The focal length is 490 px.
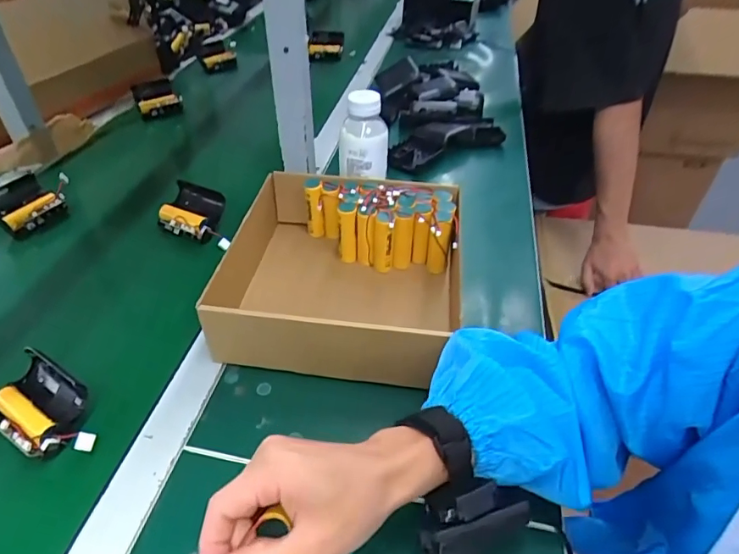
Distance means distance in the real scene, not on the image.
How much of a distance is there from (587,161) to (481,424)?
31.52 inches

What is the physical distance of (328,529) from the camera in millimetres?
261

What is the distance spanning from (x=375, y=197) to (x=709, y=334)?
0.324 metres

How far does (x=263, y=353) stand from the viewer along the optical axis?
434 mm

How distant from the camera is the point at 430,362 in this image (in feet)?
1.366

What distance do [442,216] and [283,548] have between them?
1.181 ft

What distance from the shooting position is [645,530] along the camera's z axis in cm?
39.2

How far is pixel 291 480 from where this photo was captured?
0.849 ft

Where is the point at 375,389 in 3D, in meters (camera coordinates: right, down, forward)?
(0.004, 0.102, 0.441)

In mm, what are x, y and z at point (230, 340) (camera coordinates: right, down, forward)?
(-126, 58, 431)

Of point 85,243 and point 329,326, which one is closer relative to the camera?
point 329,326

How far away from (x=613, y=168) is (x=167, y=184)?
0.924m

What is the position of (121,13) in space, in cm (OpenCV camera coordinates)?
(-49.7, -52.6, 94.1)

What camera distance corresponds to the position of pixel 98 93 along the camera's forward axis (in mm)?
1023

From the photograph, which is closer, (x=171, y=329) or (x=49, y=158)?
(x=49, y=158)

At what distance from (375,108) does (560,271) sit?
788 mm

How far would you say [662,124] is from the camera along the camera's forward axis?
1.316 meters

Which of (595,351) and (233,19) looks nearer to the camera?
(595,351)

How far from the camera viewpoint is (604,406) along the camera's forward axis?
1.181 ft

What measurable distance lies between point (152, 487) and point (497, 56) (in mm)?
1178

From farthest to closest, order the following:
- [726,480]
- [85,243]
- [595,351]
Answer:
[85,243]
[595,351]
[726,480]

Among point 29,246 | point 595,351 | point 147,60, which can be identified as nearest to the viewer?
point 595,351

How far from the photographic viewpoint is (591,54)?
0.807 meters
